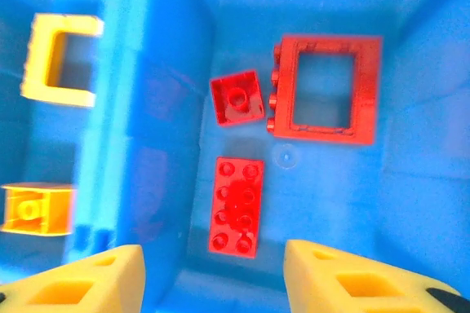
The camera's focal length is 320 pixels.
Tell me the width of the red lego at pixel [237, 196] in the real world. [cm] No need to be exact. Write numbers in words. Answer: three centimetres
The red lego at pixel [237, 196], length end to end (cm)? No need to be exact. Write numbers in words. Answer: six centimetres
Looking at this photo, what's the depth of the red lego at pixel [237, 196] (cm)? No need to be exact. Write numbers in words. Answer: twenty-one centimetres
